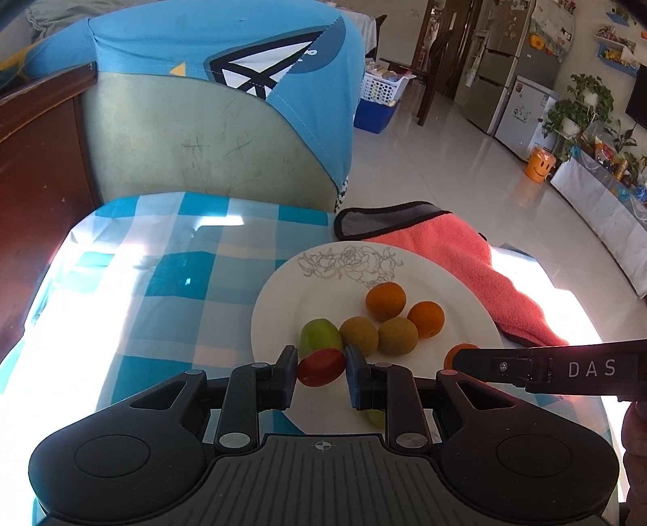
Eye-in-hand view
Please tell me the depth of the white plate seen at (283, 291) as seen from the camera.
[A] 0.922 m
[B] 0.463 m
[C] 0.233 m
C
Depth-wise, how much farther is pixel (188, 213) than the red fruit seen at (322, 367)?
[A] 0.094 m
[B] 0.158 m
B
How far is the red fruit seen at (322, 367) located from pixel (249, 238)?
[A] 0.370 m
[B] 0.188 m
B
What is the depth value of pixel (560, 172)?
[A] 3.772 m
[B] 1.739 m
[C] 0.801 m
B
